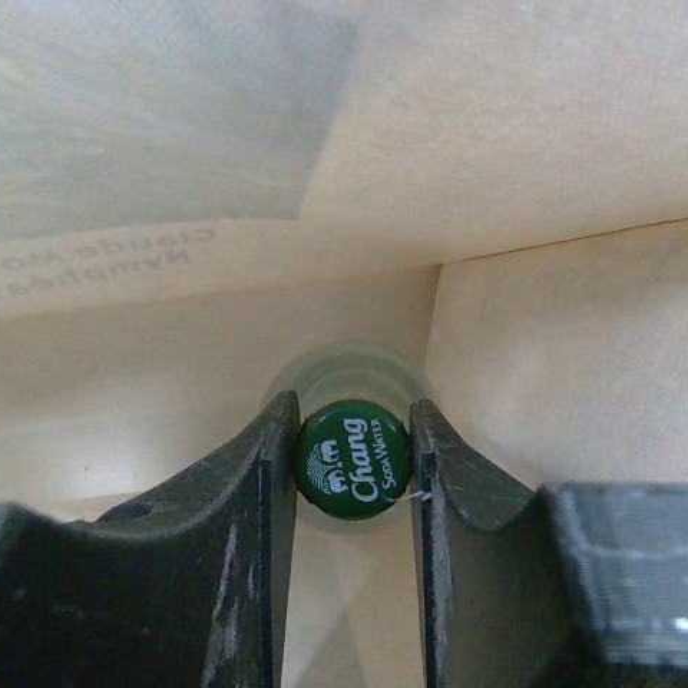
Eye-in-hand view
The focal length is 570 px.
How far is the green cap from where the fingertips are?
Answer: ~3.3 centimeters
